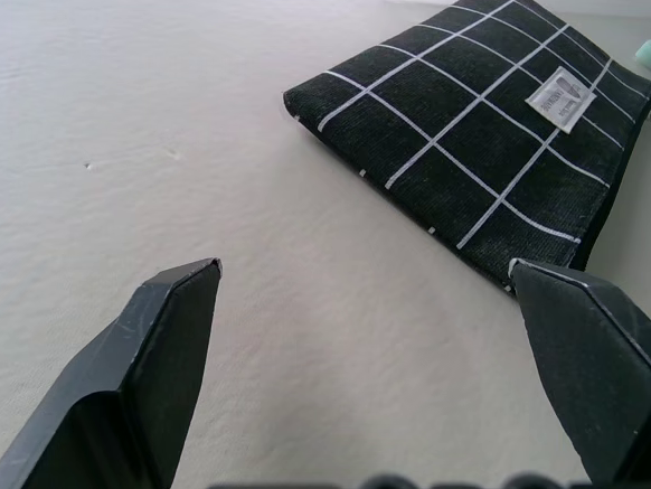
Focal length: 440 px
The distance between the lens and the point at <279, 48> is 22.4cm.
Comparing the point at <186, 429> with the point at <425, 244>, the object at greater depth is the point at <425, 244>.
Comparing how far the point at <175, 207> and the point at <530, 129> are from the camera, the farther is the point at <530, 129>.
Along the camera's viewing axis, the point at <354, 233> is 16.9cm out.
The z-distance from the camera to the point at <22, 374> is 11.1cm.
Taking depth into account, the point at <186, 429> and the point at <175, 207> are 9.2cm apart.
